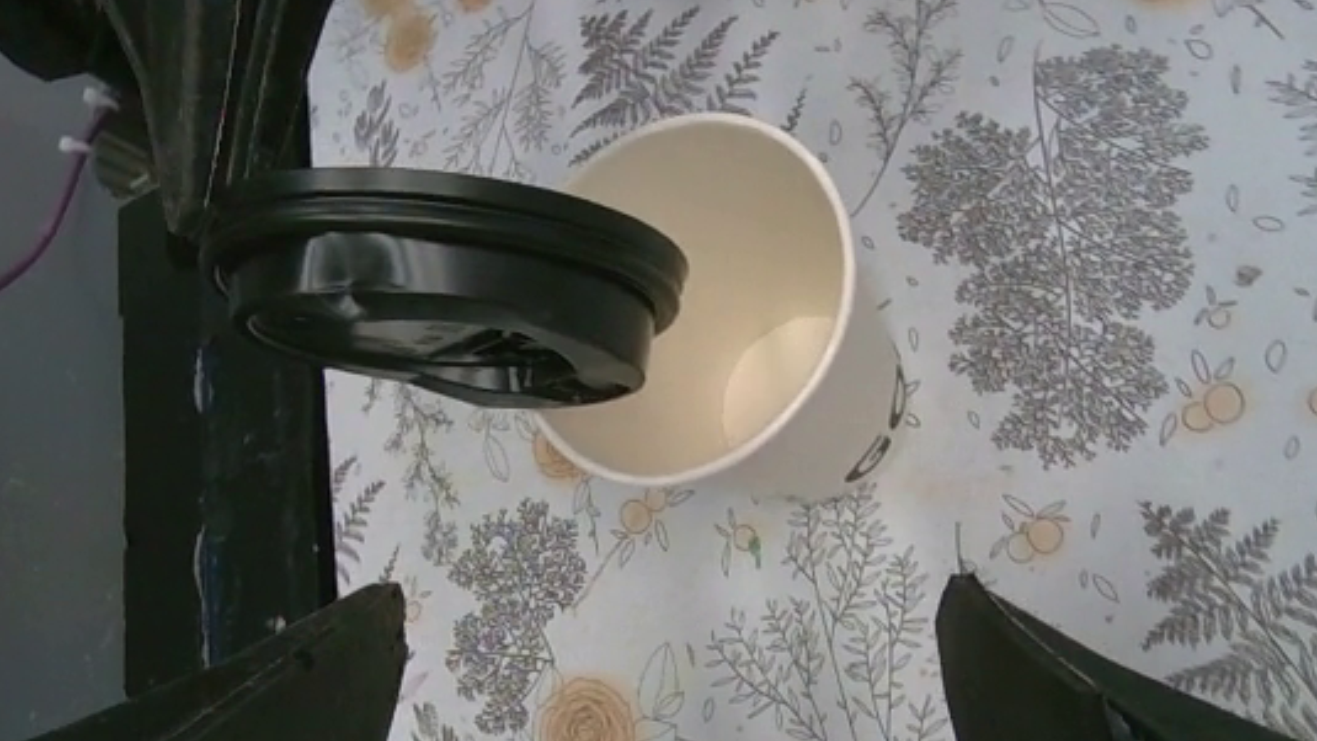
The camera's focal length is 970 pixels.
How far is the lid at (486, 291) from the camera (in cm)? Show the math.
True span ≈ 7.8 cm
Edges: (207, 227), (661, 331)
Apparent span = √((661 - 207)² + (331 - 227)²) = 466 px
Distance = focal length · true span / apparent span = 970 · 7.8 / 466 = 16.2 cm
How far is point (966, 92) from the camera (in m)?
0.32
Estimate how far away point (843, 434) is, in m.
0.25
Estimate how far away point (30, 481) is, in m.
0.51
